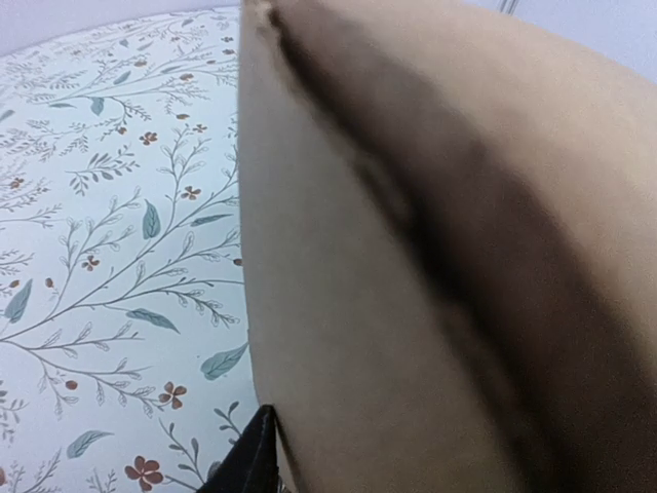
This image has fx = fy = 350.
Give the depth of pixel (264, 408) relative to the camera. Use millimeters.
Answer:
88 millimetres
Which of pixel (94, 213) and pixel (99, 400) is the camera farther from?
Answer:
pixel (94, 213)
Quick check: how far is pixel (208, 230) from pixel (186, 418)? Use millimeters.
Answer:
120 millimetres
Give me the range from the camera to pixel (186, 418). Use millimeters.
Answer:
157 millimetres
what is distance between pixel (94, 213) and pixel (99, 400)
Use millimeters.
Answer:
132 millimetres
